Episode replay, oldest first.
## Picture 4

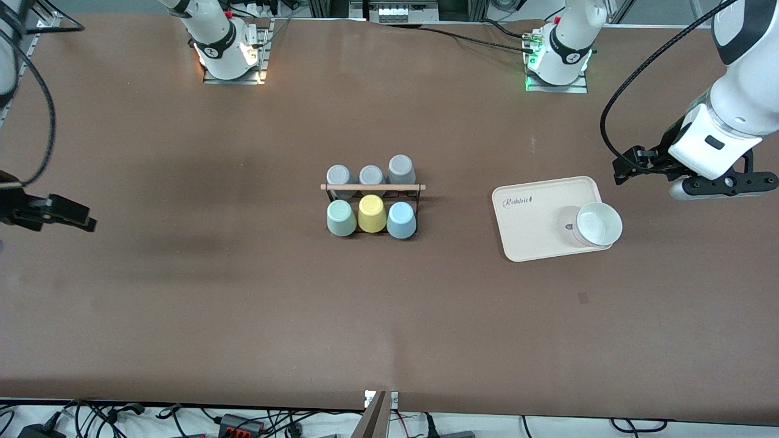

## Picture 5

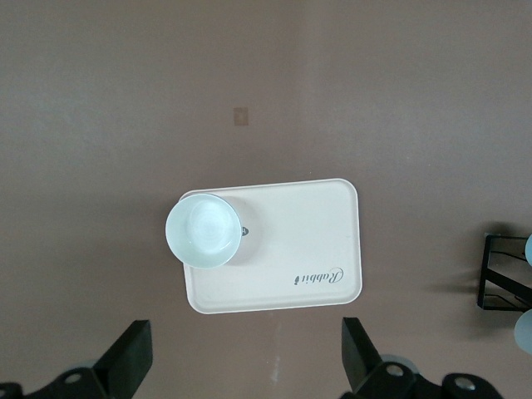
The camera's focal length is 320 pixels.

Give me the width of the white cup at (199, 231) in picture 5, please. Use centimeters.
11.8 cm
